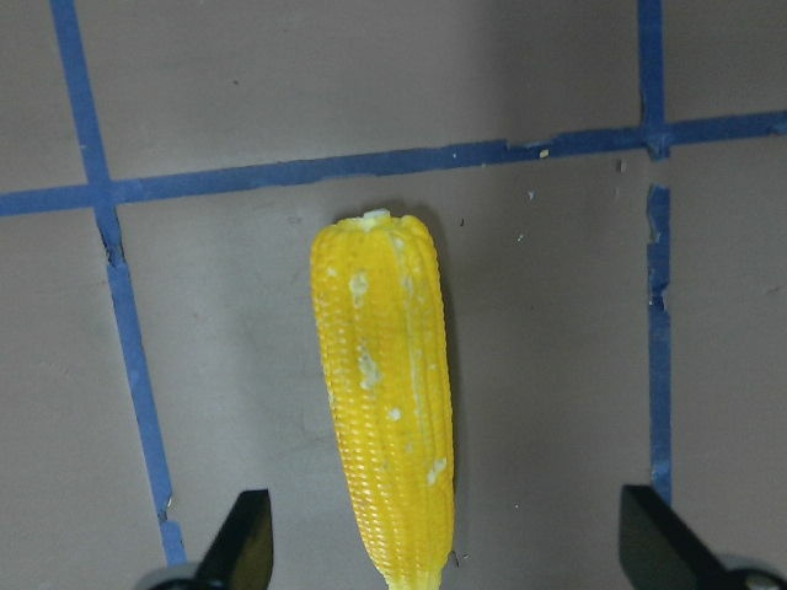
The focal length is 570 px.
The lateral correction needed for the corn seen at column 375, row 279 is to the left.
The remaining forward travel before the fingers are even with the corn is 5.4 centimetres.
